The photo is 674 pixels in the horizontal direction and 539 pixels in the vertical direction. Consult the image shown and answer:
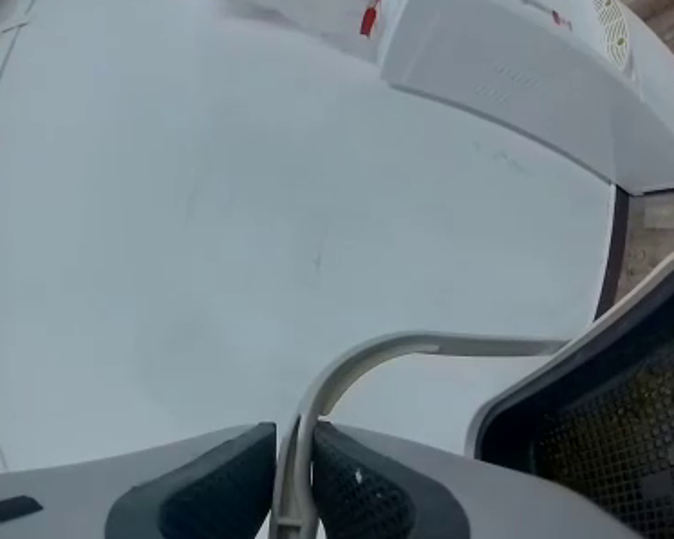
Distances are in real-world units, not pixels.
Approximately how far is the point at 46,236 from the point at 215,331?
52.2cm

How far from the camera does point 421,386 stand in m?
0.521

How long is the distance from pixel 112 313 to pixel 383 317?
1.933 feet

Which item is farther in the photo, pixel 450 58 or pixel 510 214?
pixel 510 214

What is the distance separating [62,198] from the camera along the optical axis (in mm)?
450

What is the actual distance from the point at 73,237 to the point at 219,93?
0.477 meters

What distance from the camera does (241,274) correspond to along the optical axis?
0.507 metres

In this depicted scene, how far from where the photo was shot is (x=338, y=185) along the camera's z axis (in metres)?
0.533

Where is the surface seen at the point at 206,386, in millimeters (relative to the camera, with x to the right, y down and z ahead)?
(-268, 247, 499)

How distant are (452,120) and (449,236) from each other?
263 millimetres

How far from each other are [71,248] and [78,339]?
222mm

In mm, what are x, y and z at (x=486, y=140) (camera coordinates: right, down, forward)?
(350, -295, 582)

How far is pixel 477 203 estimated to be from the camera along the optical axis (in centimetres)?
57.4

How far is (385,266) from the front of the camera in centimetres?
54.4

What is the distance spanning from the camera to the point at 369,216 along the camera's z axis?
1.774 feet

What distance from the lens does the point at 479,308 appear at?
1.875 ft

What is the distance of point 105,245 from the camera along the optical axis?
1.538ft

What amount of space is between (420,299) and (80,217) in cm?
78.1

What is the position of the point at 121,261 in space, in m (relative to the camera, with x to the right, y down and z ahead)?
(-0.457, -0.025, 0.474)
